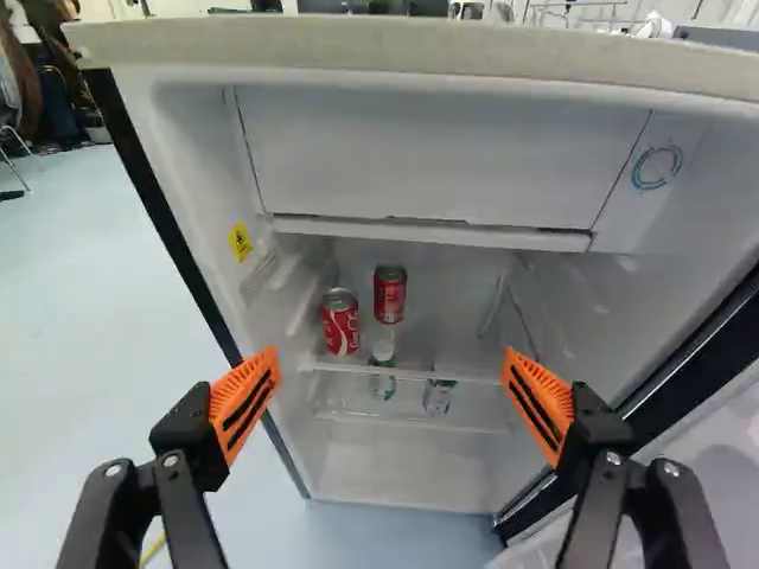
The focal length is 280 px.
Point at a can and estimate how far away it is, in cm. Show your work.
Pixel: (338, 302)
Opposite edges: (338, 287), (341, 354)
Apparent size = sqrt((341 - 338)^2 + (354 - 287)^2) = 67 px
True size: about 11.0 cm
Distance from the camera = focal length * true size / apparent size = 280 * 11.0 / 67 = 46.0 cm
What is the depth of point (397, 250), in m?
0.618
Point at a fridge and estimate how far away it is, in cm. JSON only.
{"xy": [554, 180], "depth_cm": 25.5}
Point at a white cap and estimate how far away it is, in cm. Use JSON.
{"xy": [383, 350], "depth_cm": 52.9}
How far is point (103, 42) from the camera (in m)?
0.145
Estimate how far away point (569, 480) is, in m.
0.116
